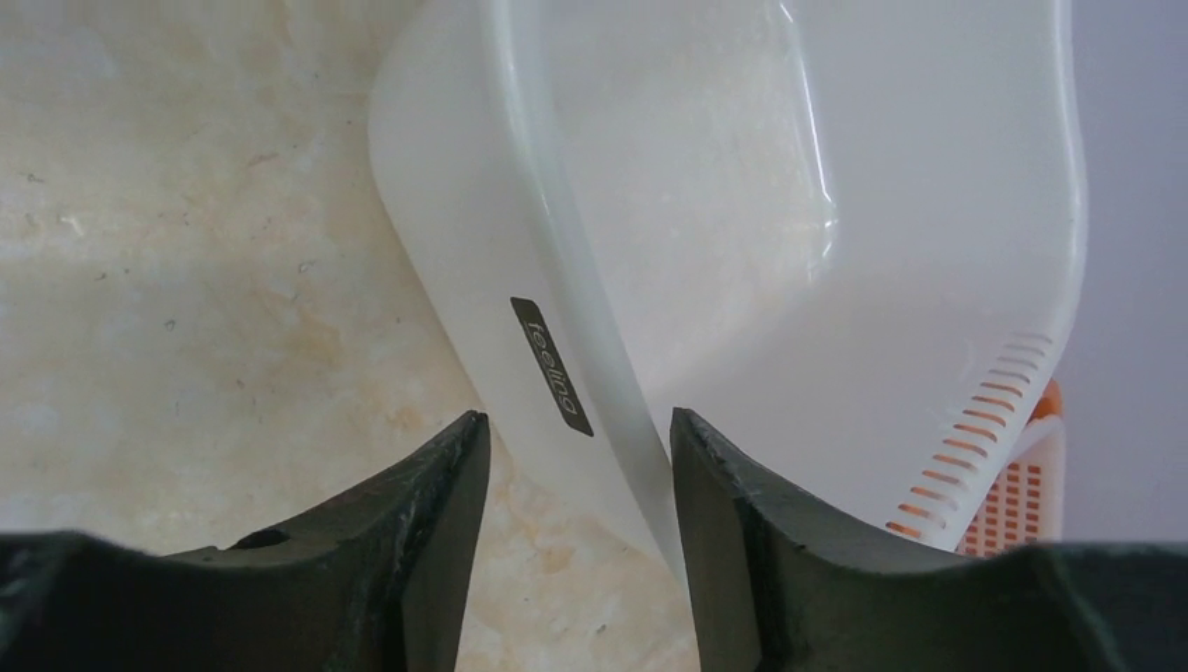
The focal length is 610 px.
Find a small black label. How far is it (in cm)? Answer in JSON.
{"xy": [526, 308], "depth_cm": 13.7}
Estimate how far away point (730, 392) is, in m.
0.356
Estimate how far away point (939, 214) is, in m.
0.377
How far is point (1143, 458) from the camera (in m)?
0.468
